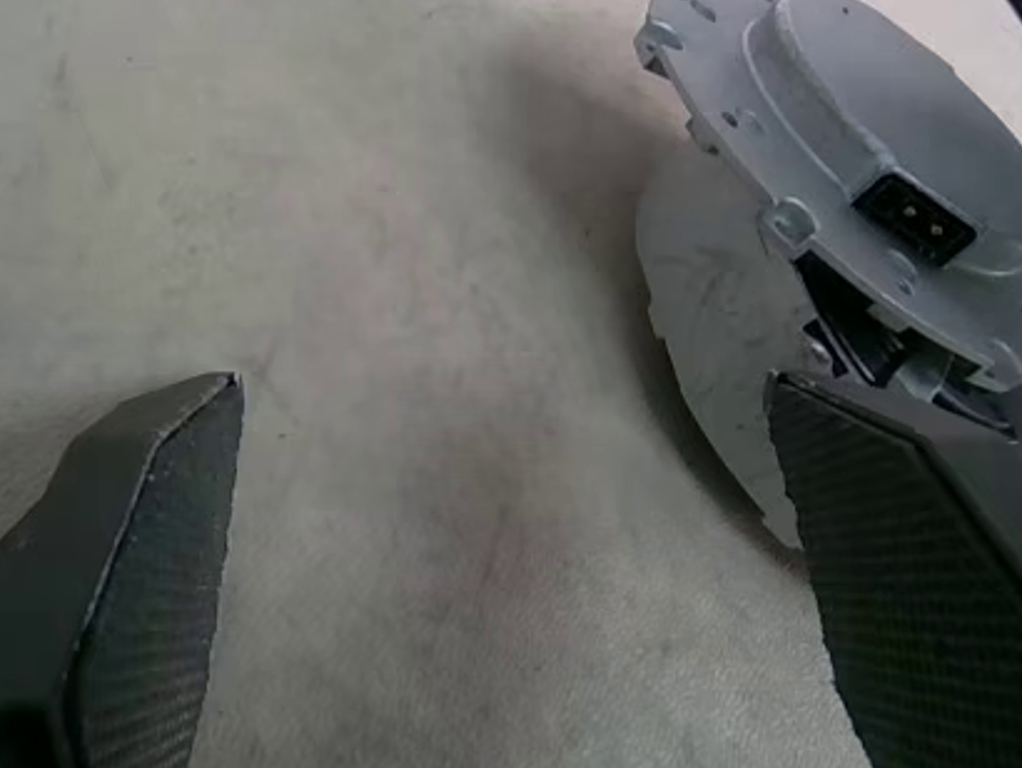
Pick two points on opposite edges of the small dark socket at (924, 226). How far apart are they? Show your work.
Actual span ≈ 1.5 cm
Edge pixels: (871, 188), (958, 250)
Span in the image = √((958 - 871)² + (250 - 188)²) = 107 px
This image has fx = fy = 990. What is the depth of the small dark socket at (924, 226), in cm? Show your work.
Distance = focal length × actual span / span in the image = 990 × 1.5 / 107 = 13.9 cm
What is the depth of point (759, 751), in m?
0.115
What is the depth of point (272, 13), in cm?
14.3
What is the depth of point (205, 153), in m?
0.123
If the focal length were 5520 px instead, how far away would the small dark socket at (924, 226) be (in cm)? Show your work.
Distance = focal length × actual span / span in the image = 5520 × 1.5 / 107 = 77.4 cm
